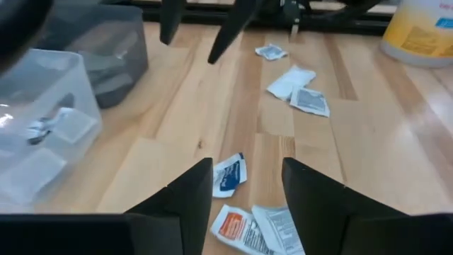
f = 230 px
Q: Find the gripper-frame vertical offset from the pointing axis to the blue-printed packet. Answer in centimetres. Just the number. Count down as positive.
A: +5.8
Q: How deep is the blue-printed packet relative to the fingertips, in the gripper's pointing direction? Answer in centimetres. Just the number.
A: 9.0
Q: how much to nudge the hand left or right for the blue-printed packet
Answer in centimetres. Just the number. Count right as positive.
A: -0.8
